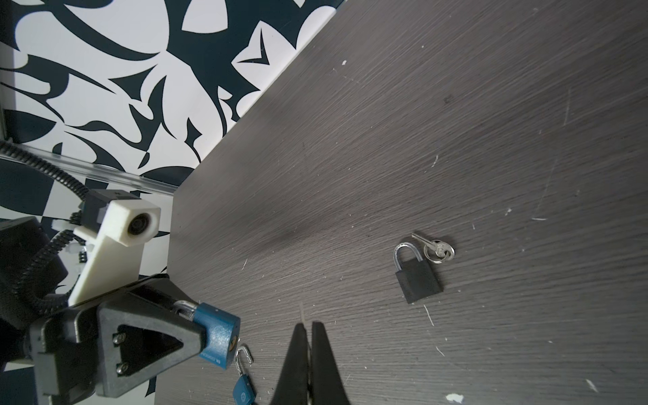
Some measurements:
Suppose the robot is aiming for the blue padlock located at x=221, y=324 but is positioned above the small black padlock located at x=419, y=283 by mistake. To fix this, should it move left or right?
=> Left.
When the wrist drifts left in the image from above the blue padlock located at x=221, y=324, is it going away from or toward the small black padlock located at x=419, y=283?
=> Away from.
